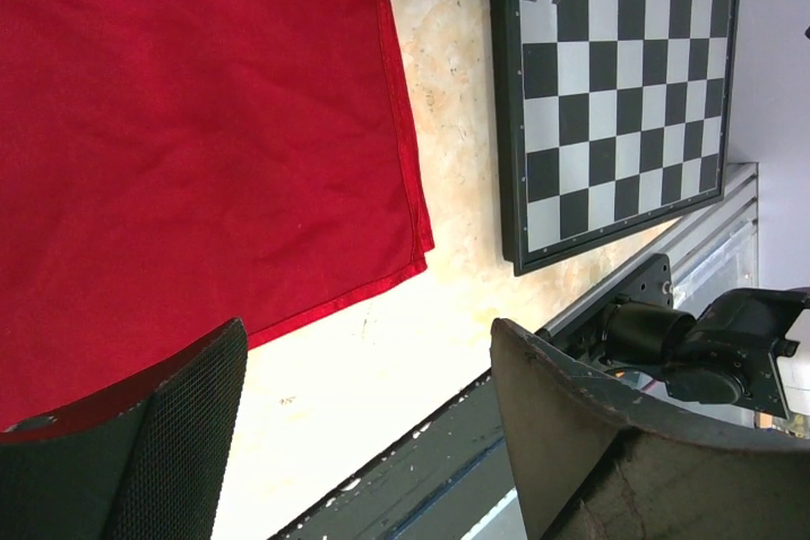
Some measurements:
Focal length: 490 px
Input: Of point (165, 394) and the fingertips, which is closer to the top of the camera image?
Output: the fingertips
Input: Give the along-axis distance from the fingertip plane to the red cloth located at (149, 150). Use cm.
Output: approximately 11.0 cm
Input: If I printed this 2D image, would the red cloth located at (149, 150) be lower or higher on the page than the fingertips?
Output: higher
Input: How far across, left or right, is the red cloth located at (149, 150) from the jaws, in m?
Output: 0.104 m left
